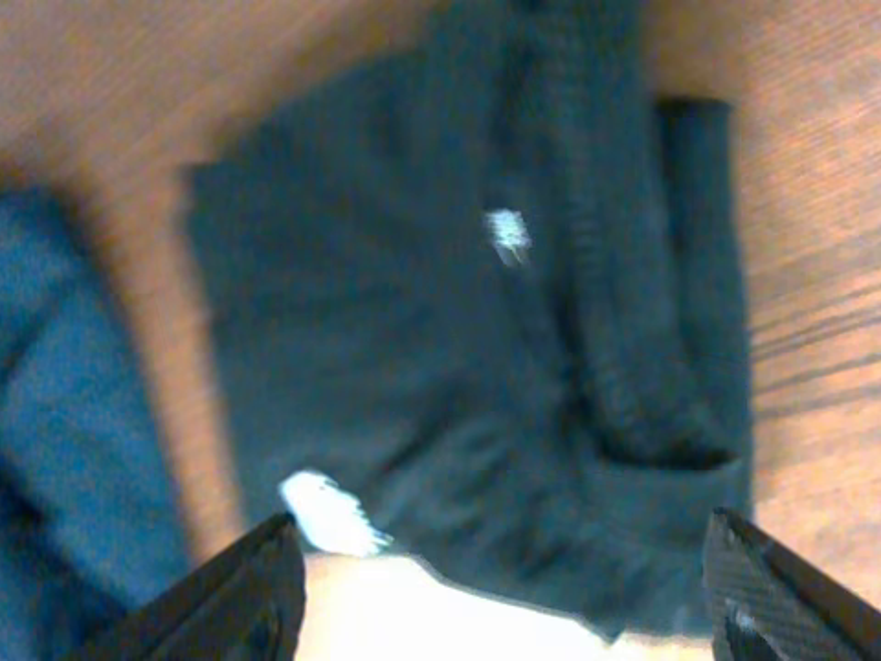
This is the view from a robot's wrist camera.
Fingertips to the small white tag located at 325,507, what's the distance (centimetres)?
12.5 cm
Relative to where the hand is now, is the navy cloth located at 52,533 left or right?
left
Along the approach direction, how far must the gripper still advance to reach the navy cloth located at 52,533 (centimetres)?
13.0 cm
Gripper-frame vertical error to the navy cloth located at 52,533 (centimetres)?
12.9 cm down
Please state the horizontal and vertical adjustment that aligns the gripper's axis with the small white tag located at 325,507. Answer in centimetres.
6.1 cm to the left, then 7.0 cm down
